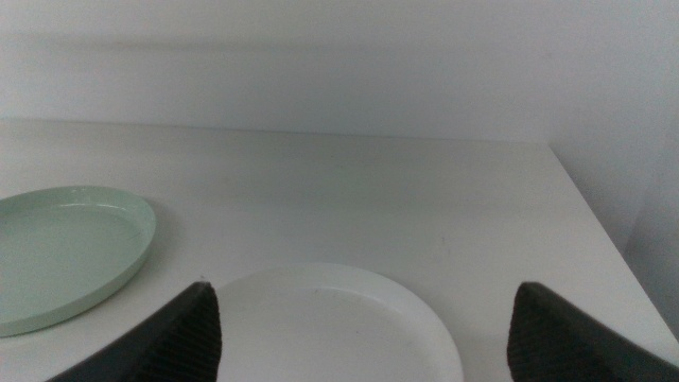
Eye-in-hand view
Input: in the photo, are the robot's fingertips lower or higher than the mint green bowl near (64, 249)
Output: Lower
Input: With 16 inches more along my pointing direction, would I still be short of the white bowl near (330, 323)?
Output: No
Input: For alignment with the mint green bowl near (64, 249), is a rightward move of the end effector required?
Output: No
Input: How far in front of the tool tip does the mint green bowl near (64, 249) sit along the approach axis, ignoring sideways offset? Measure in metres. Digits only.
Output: 0.260
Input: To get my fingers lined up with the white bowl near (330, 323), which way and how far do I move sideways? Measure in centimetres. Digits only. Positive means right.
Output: -1.2
